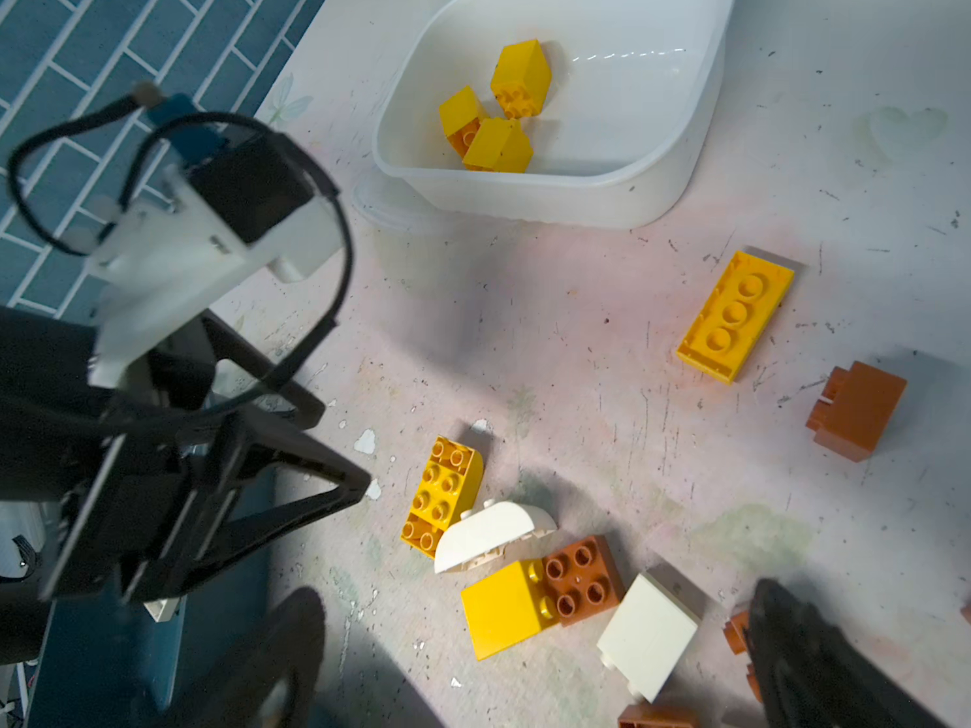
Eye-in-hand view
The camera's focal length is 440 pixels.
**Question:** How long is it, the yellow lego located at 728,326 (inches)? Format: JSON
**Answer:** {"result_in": 2.6}

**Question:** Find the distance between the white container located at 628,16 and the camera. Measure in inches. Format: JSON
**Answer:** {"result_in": 12.3}

